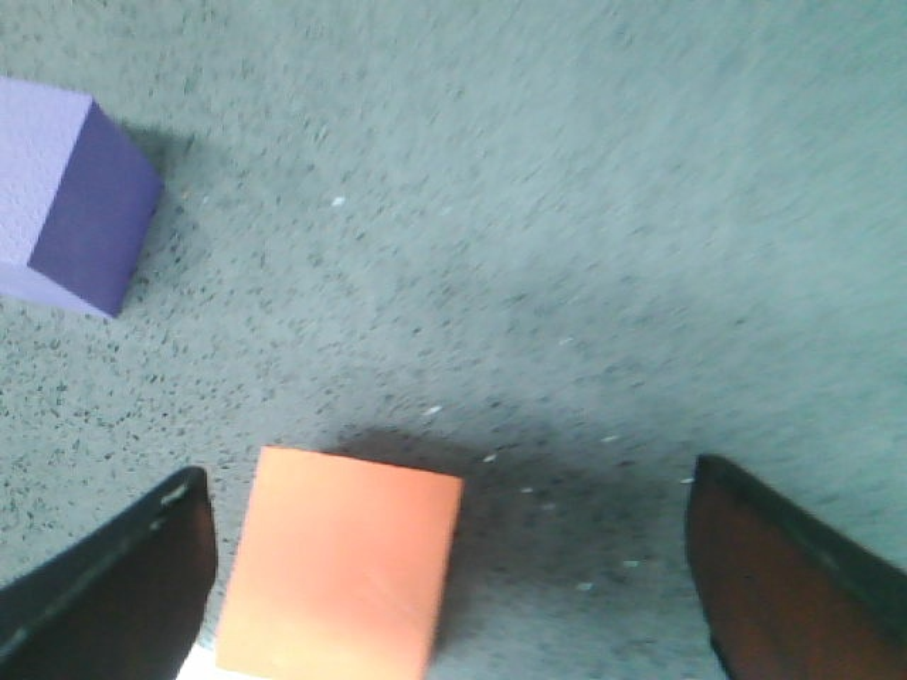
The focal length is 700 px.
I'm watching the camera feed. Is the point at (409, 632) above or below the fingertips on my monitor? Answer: Below
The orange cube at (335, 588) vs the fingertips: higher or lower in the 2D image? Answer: Lower
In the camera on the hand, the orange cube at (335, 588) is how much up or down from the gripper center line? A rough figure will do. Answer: Down by 63 millimetres
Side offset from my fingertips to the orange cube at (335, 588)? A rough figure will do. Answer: Left by 34 millimetres
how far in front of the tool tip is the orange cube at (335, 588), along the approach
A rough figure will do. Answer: 55 millimetres
